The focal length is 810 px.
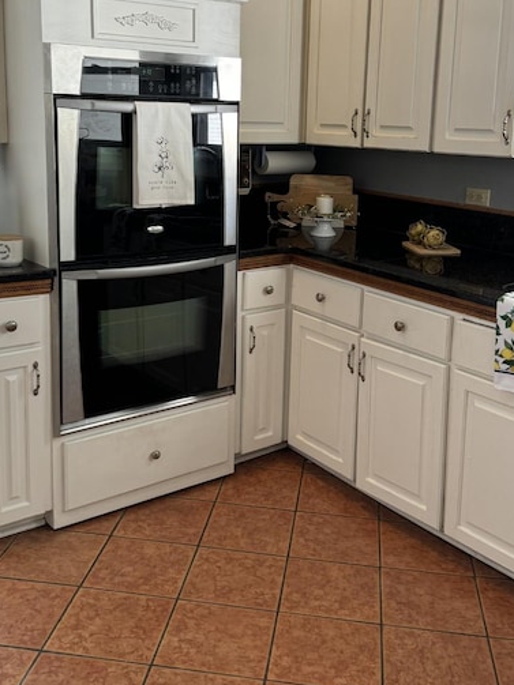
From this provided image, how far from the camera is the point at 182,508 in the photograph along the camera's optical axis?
3.07 meters

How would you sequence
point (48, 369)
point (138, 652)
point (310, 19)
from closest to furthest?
point (138, 652), point (48, 369), point (310, 19)

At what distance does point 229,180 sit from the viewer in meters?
2.95

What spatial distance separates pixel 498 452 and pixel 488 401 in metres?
0.16

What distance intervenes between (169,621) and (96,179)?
54.1 inches

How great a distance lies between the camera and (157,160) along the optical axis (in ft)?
8.91

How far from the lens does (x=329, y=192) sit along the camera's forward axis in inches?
139

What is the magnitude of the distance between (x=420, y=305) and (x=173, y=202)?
913mm

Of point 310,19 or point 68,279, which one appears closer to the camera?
point 68,279

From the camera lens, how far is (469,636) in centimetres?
241

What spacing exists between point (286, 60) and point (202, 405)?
1.48 meters

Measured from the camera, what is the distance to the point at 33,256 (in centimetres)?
273

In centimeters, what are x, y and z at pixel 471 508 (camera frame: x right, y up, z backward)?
(68, -52, -265)

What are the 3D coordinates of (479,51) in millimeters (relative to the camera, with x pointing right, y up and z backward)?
(772, 1011, -2729)

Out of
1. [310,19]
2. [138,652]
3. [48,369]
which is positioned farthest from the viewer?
[310,19]

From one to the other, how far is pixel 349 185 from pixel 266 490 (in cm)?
136

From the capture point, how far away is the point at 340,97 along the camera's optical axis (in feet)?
10.8

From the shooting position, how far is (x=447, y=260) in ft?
9.81

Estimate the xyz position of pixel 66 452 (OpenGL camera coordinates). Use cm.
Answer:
(-65, -37, -283)

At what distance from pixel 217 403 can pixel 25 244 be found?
96cm

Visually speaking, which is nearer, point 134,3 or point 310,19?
point 134,3

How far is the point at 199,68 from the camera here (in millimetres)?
2773

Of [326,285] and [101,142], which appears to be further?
[326,285]
